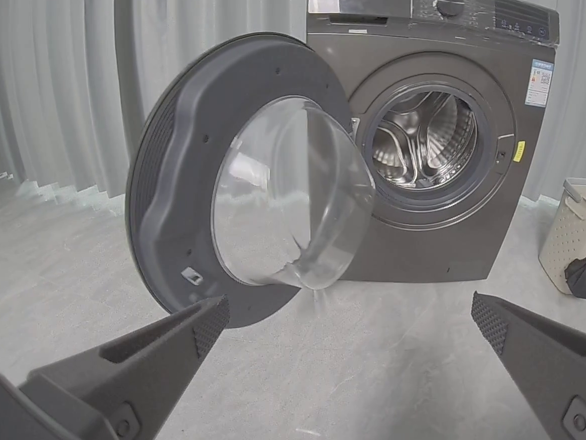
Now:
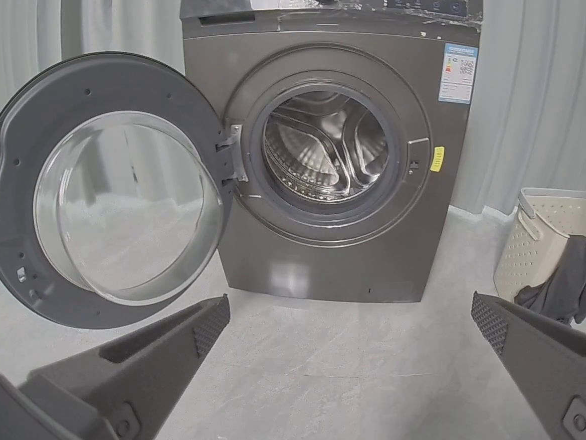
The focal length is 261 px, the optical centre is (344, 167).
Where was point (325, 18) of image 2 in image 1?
[447, 30]
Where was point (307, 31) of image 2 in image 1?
[431, 40]
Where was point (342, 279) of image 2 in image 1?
[426, 260]
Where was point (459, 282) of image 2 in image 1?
[512, 261]
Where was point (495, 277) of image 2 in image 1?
[541, 257]
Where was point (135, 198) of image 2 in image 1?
hidden
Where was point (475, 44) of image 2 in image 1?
[552, 61]
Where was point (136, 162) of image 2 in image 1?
hidden
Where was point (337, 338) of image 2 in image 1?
[424, 314]
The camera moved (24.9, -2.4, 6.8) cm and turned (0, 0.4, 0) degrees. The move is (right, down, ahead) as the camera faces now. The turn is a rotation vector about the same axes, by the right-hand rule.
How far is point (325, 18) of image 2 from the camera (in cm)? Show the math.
In image 1: (447, 30)
Lens distortion: too large to triangulate
Estimated depth ≈ 42.5 cm
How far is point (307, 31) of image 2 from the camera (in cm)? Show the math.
In image 1: (431, 40)
Lens distortion: too large to triangulate
Estimated depth ≈ 43.7 cm
